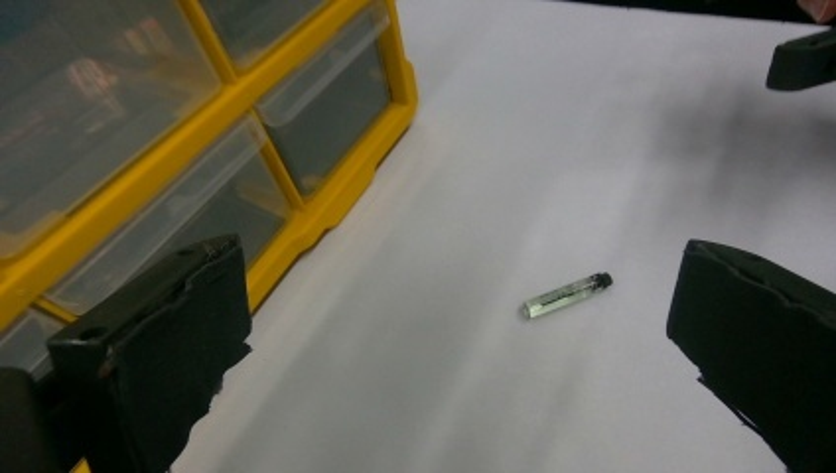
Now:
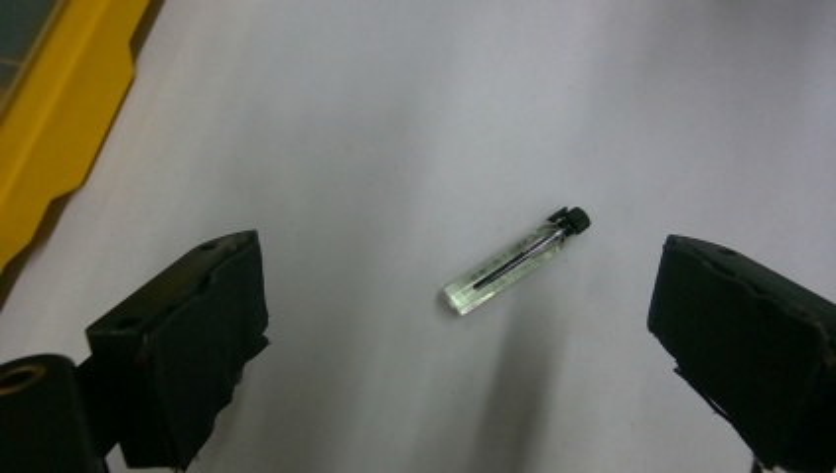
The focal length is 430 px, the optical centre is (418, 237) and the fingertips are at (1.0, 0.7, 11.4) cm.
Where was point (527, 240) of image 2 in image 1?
[574, 284]
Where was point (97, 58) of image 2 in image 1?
[364, 167]
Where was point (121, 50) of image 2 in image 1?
[373, 166]
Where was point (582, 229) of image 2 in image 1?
[607, 285]
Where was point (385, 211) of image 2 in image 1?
[497, 261]
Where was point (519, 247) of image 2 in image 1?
[569, 287]
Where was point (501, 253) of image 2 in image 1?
[560, 289]
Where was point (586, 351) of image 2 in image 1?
[604, 352]
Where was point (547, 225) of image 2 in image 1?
[587, 279]
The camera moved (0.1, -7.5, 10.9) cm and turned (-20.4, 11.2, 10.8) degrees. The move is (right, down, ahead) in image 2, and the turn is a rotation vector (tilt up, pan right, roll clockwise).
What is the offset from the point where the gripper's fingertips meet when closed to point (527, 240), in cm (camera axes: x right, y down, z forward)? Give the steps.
Match in image 1: (574, 284)
Lens distortion: small
Without the rotation = (574, 284) rotated by (20.4, -11.2, -10.8) degrees = (479, 108)
Disparity in y = 108 - 240 = -132 px
Pixels from centre = 108 - 237 = -129 px
Depth = (focal length * move down - pixels from centre * move ahead) / disparity = (430 * (-7.5) - (-129) * 10.9) / (-132) = (-3225 - (-1406.1)) / (-132) = -1818.9 / (-132) = 13.8 cm
Right of the camera = (x - centre x) * depth / focal length = (527 - 418) * 13.8 / 430 = 3.5 cm
Down from the camera = (y - centre y) * depth / focal length = (240 - 237) * 13.8 / 430 = 0.1 cm
From the fingertips = (right, down, depth) - fingertips = (3.5, 0.1, 13.8) - (1.0, 0.7, 11.4) = (2.5, -0.6, 2.4) cm
If I closed now, would that point be between the fingertips? no
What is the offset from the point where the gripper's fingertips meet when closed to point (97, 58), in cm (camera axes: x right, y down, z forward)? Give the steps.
Match in image 1: (364, 167)
Lens distortion: small
Without the rotation = (364, 167) rotated by (20.4, -11.2, -10.8) degrees = (230, 7)
Disparity in x = 230 - 97 = 133 px
Pixels from centre = 230 - 418 = -188 px
Depth = (focal length * move right - pixels from centre * move ahead) / disparity = (430 * 0.1 - (-188) * 10.9) / 133 = (43 - (-2049.2)) / 133 = 2092.2 / 133 = 15.7 cm
Right of the camera ≈ -11.9 cm
Down from the camera ≈ -6.6 cm
From the fingertips = (right, down, depth) - fingertips = (-11.9, -6.6, 15.7) - (1.0, 0.7, 11.4) = (-12.9, -7.3, 4.3) cm
If I closed now, would that point be between the fingertips? no
